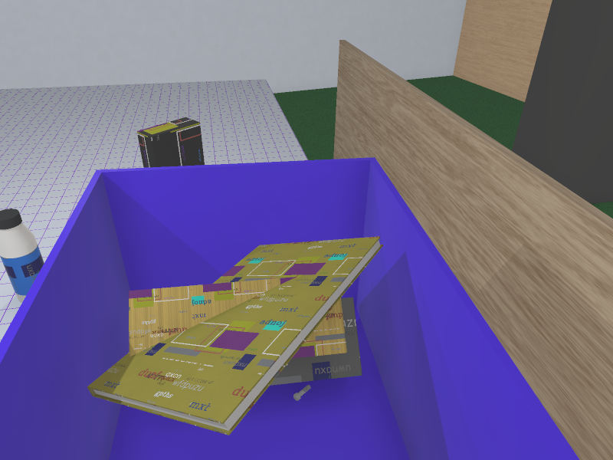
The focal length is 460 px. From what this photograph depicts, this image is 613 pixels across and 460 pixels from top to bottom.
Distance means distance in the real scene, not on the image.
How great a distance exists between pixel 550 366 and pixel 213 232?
564 mm

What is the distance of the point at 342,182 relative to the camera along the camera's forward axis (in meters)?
0.525

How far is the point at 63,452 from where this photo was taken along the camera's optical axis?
0.340m

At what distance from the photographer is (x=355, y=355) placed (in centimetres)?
46.9

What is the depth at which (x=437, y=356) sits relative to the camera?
0.365m

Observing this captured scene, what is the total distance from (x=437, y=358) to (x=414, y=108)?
854 mm

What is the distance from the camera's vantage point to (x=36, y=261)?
0.612 metres

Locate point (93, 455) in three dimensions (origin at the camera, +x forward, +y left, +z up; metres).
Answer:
(0.402, 0.185, -0.197)

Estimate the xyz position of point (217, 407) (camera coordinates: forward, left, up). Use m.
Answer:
(0.263, 0.051, -0.101)

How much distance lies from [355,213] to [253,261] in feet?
0.504

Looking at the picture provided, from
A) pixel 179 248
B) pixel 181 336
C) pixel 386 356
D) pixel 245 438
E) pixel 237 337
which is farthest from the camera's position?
pixel 179 248

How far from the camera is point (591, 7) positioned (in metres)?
1.837

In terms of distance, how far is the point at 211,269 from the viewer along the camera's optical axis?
0.563 meters

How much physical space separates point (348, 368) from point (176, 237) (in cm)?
24.1

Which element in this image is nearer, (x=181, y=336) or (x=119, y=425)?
(x=181, y=336)

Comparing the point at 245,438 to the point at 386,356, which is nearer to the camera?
the point at 245,438

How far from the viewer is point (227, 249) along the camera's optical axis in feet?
1.806

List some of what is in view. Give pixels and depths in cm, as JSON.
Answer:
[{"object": "bottle", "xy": [18, 252], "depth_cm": 58.9}, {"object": "book", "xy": [240, 337], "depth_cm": 32.7}]
